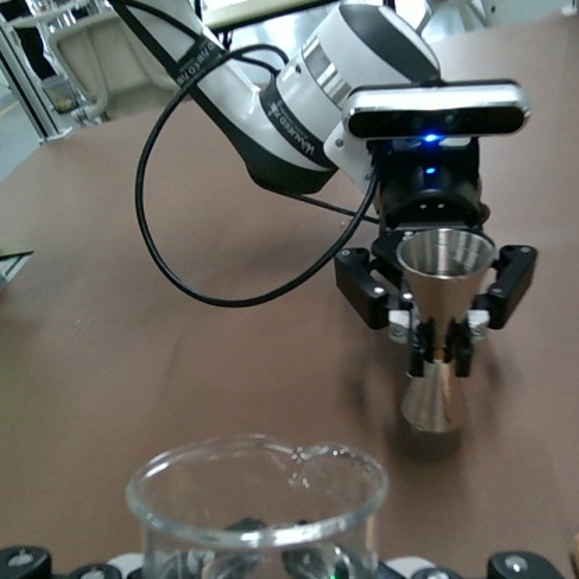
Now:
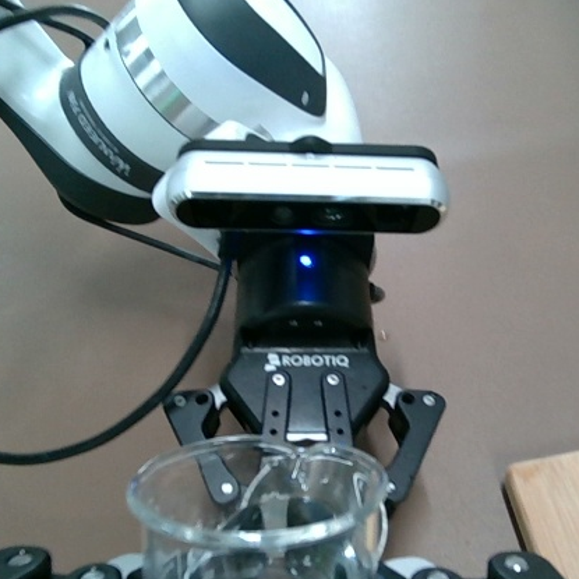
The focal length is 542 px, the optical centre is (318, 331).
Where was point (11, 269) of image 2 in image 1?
[127, 333]
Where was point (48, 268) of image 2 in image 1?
[157, 333]
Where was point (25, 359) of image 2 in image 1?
[131, 409]
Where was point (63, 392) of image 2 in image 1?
[159, 439]
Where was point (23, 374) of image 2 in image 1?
[127, 422]
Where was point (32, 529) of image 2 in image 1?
hidden
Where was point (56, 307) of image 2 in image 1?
[161, 366]
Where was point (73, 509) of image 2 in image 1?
hidden
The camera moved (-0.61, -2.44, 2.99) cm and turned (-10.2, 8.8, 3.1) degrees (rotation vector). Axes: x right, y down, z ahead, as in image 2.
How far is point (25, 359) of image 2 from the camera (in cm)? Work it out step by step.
Same point in image 1: (131, 409)
Lens distortion: small
Without the rotation = (131, 409) rotated by (10.2, -8.8, -3.1) degrees = (37, 327)
Shift in y = 327 − 359 = -32 px
Pixels from centre = 327 − 331 = -4 px
Depth = (focal length × move down − pixels from centre × move ahead) ÷ shift = (542 × (-2.44) − (-4) × 2.99) ÷ (-32) = (-1322.48 − (-11.96)) ÷ (-32) = -1310.52 ÷ (-32) = 41.0 cm
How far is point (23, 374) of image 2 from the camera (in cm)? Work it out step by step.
Same point in image 1: (127, 422)
Lens distortion: small
Without the rotation = (127, 422) rotated by (10.2, -8.8, -3.1) degrees = (34, 340)
Shift in y = 340 − 374 = -34 px
Pixels from centre = 340 − 331 = 9 px
Depth = (focal length × move down − pixels from centre × move ahead) ÷ shift = (542 × (-2.44) − 9 × 2.99) ÷ (-34) = (-1322.48 − 26.91) ÷ (-34) = -1349.39 ÷ (-34) = 39.7 cm
